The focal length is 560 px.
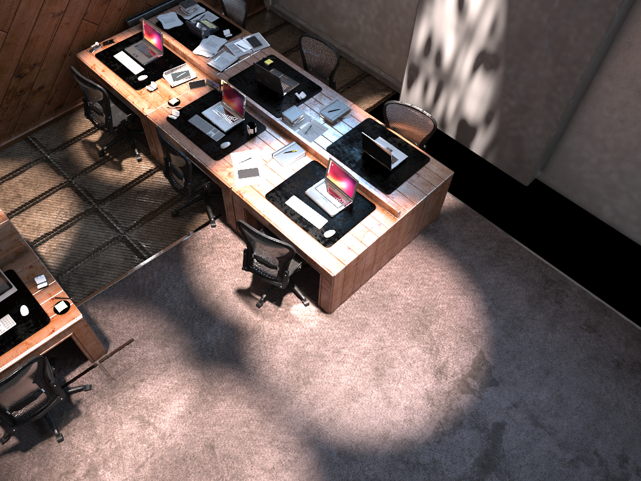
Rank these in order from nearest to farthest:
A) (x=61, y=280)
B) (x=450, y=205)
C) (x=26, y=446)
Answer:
(x=26, y=446)
(x=61, y=280)
(x=450, y=205)

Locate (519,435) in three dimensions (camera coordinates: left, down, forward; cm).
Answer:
(-172, 169, 480)

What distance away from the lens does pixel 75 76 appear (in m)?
5.74

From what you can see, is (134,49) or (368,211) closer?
(368,211)

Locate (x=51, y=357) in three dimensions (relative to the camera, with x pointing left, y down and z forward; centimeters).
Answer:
(243, 106, 501)

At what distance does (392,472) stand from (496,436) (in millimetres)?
971

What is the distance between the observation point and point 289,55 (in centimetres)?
765

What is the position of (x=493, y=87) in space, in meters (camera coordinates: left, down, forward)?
(-1.81, -1.59, 5.80)

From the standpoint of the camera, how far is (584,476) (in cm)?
462

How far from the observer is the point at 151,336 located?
520cm

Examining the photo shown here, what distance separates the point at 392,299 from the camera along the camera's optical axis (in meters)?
5.51

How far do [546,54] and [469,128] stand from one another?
1.35 m

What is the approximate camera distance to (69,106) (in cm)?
681

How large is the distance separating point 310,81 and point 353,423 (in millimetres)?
3678

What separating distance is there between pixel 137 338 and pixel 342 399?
6.52ft

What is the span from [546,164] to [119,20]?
527cm

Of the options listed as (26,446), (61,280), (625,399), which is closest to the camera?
(26,446)

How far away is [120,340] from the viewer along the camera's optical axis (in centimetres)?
517

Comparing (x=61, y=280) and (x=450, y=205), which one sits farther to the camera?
(x=450, y=205)

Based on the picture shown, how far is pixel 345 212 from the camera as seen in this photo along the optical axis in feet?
17.0

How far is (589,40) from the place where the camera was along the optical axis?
15.7 feet

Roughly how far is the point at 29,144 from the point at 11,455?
361cm
